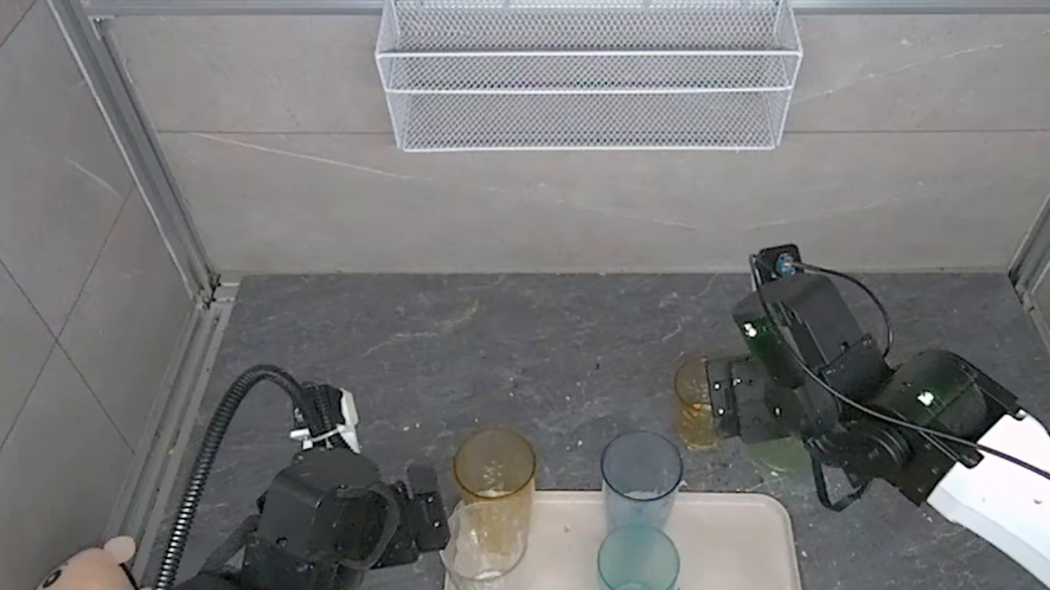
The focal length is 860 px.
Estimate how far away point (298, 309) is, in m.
1.206
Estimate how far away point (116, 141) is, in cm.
105.8
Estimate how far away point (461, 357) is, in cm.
114.7
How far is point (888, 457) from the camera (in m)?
0.495
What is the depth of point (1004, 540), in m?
0.488
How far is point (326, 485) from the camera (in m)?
0.519
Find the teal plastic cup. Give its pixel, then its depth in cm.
(627, 574), 91.6 cm
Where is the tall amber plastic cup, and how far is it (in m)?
(494, 498), 0.852 m
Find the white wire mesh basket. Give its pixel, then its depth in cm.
(455, 77), 90.6 cm
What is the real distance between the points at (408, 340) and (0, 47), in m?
0.542
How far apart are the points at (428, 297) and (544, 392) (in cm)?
23.9
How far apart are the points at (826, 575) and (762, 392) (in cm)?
37.3
